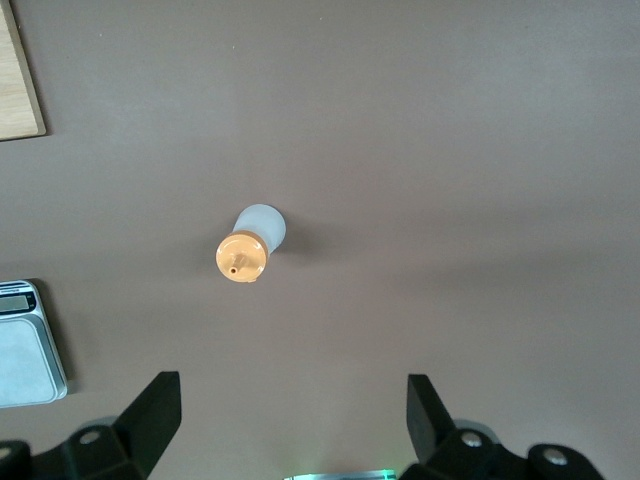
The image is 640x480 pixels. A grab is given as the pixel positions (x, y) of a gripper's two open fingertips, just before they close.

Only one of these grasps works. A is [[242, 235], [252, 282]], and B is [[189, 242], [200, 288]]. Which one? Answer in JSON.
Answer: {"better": "A", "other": "misses"}

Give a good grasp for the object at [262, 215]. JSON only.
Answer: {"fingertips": [[214, 248], [249, 284]]}

